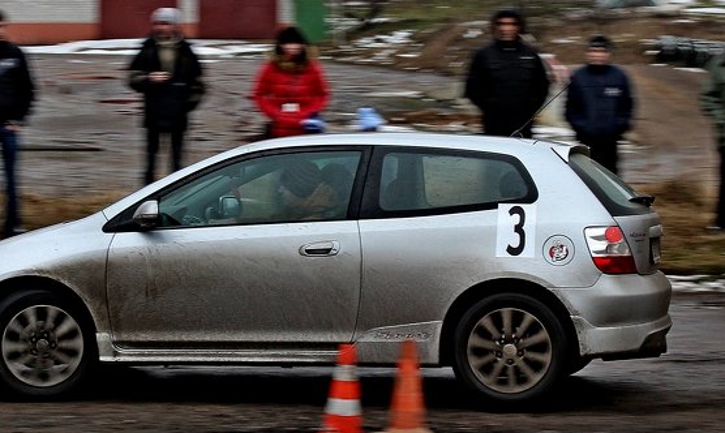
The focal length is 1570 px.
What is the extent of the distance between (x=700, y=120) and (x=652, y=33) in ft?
89.5

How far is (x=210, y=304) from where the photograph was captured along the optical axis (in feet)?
28.0

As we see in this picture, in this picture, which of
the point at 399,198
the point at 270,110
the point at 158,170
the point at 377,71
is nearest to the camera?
the point at 399,198

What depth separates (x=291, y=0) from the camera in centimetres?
5502

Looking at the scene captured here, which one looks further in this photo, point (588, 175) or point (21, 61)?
point (21, 61)

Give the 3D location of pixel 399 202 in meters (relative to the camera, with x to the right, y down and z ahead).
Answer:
(0.20, -0.08, 8.53)

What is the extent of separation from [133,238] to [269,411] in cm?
121

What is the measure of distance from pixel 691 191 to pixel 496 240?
8994 millimetres

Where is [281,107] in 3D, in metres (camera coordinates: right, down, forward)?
(-0.73, -0.97, 13.92)

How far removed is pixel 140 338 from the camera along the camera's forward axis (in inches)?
338

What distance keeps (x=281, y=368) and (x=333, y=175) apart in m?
1.26

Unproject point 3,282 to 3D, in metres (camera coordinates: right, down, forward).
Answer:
(-1.98, 0.36, 8.63)

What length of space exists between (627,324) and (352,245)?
1.51 meters

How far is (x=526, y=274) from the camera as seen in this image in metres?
8.29

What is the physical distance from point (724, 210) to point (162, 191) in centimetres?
780

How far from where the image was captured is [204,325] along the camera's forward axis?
8550mm

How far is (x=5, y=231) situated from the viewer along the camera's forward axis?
14372mm

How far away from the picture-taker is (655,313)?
8.55 meters

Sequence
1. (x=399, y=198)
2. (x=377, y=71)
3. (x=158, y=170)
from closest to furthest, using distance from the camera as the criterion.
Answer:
(x=399, y=198) < (x=158, y=170) < (x=377, y=71)

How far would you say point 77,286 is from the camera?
28.1 ft

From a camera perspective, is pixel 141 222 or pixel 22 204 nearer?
pixel 141 222

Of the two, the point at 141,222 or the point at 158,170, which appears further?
the point at 158,170

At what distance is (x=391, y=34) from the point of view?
195 ft
